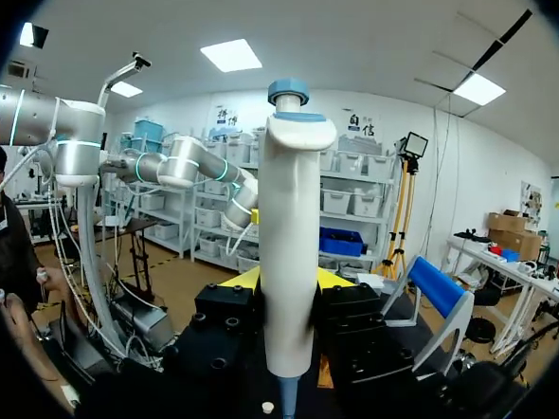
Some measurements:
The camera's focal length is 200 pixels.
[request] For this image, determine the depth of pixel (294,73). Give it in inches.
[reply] The depth is 84.3 inches.
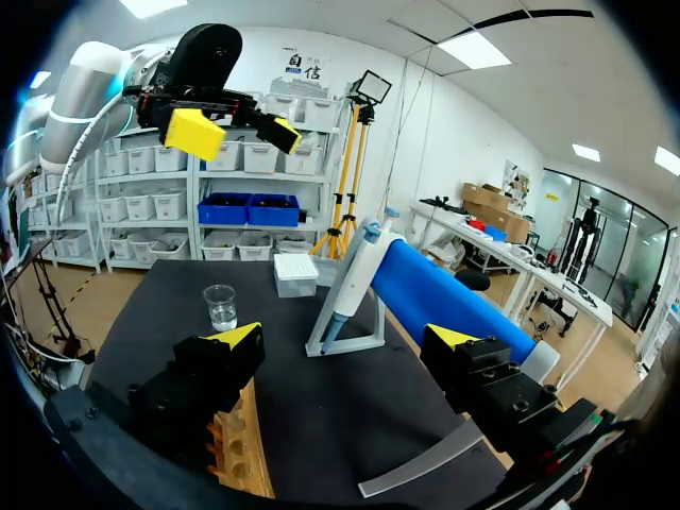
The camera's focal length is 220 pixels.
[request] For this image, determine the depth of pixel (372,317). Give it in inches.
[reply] The depth is 21.1 inches.
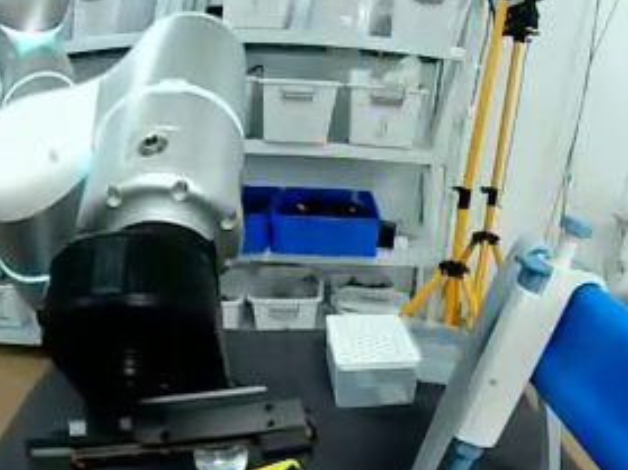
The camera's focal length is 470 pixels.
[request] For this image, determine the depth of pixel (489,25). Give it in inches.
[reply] The depth is 69.6 inches.
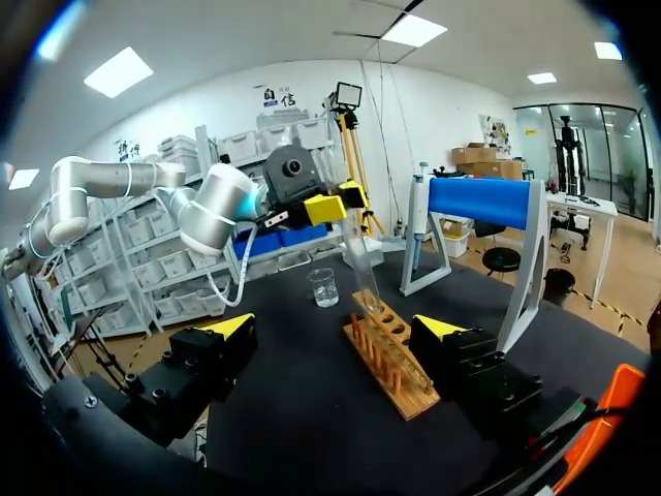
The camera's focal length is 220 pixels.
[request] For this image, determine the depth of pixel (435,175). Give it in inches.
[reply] The depth is 88.4 inches.
